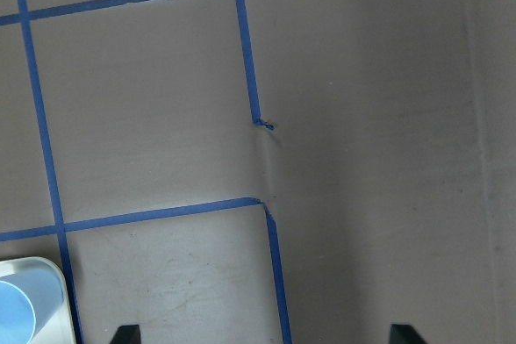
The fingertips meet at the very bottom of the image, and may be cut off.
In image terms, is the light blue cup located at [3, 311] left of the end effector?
yes
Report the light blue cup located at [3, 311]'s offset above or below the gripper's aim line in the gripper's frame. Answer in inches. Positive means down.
4.4
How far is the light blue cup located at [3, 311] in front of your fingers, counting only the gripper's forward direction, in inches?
10.7
